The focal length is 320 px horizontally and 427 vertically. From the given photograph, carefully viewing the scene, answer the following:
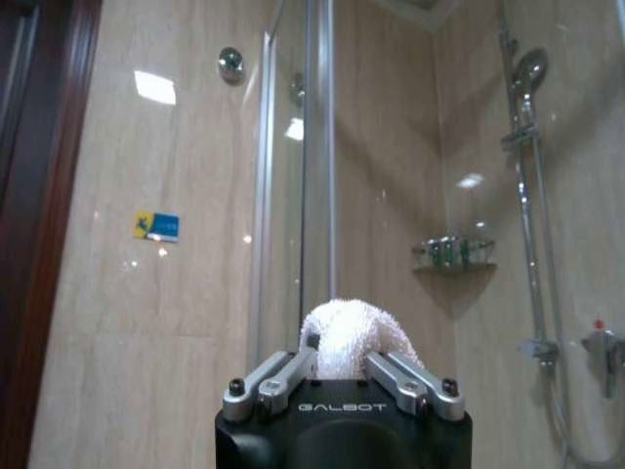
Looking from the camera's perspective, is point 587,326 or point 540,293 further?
point 540,293

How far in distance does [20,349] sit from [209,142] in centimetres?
65.6

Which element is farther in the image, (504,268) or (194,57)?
(504,268)

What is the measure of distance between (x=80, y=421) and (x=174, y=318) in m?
0.29

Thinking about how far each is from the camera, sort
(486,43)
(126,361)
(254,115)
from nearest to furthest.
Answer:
(126,361) → (254,115) → (486,43)

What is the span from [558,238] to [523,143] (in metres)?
0.28

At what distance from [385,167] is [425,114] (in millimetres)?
352

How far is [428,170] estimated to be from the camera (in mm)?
1483

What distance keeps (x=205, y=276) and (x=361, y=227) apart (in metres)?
0.61

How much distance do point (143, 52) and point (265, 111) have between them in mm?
410

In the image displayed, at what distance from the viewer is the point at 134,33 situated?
102.0 centimetres

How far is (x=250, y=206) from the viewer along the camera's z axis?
1.10 metres

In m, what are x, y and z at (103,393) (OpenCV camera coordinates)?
(-0.570, 0.307, 0.849)

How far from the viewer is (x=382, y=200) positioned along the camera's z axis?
4.412 ft

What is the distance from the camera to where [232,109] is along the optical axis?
44.01 inches

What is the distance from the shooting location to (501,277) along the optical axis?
1.20 m

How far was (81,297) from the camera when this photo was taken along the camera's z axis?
0.87 metres

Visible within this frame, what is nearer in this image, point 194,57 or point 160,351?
point 160,351

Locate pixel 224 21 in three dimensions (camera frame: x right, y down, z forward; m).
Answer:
(-0.332, -0.596, 1.147)

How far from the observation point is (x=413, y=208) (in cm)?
140.7

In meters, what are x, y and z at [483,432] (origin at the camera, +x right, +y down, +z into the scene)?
(0.633, 0.541, 1.194)

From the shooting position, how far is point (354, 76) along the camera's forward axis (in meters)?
1.40

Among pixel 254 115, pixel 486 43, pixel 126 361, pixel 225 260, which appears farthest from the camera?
pixel 486 43
